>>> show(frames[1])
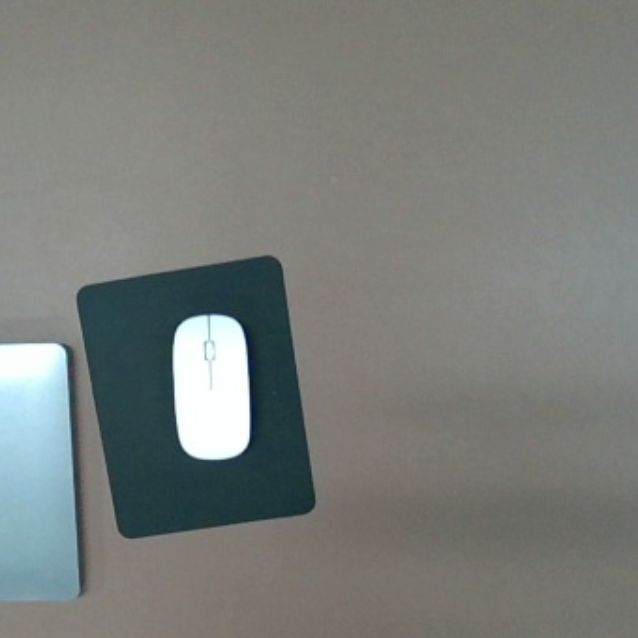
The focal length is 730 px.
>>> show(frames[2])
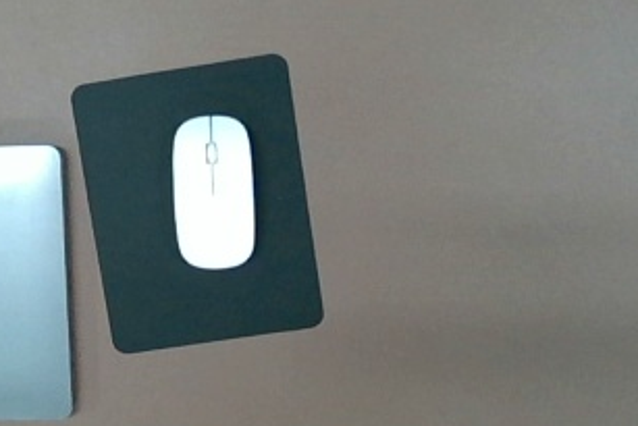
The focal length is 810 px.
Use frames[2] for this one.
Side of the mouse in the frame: left.
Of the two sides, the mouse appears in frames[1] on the left.
